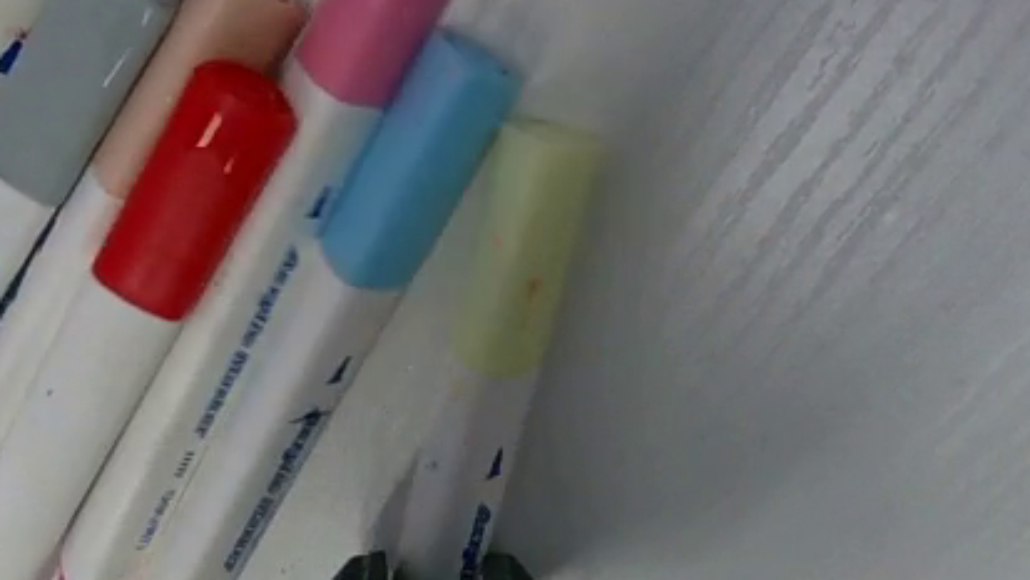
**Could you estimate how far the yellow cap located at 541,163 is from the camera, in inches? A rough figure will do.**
Close to 4 inches.

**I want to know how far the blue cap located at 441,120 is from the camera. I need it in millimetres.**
113 millimetres from the camera.

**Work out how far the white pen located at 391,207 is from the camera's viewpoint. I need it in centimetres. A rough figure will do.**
It's roughly 12 centimetres from the lens.

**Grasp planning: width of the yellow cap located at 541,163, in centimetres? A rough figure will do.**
That'd be about 1 centimetre.

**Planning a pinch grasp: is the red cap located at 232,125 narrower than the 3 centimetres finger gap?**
yes

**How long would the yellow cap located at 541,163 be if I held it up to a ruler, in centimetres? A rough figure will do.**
It comes to about 3 centimetres.

